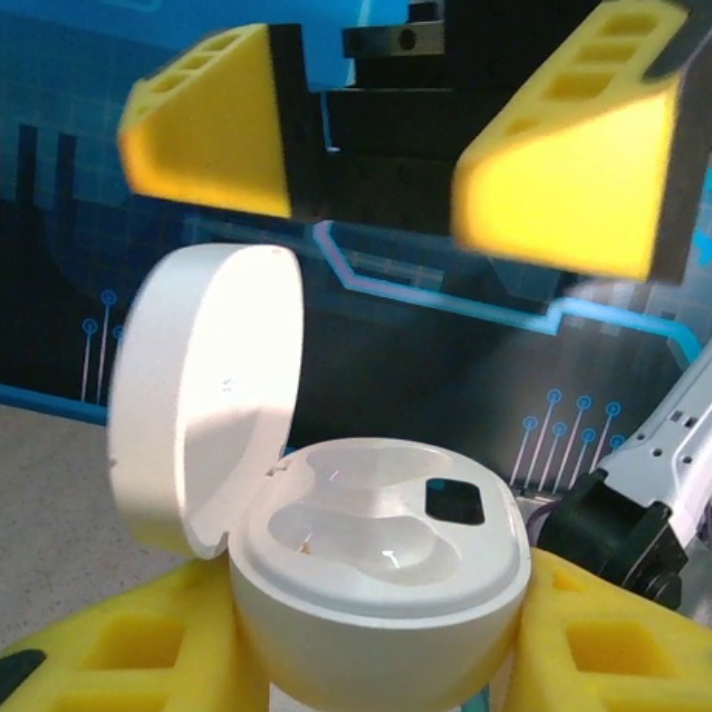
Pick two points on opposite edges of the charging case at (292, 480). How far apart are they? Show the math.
True size ≈ 5.9 cm
Endpoints: (133, 307), (482, 686)
Size in the image = sqrt((482 - 133)^2 + (686 - 307)^2) = 515 px
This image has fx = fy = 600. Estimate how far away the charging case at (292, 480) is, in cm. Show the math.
Depth = focal length * true size / size in the image = 600 * 5.9 / 515 = 6.9 cm
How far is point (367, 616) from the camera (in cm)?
6.3
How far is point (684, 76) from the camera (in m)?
0.093
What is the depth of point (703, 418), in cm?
39.3
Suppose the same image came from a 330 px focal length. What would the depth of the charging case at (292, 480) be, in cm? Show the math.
Depth = focal length * true size / size in the image = 330 * 5.9 / 515 = 3.8 cm
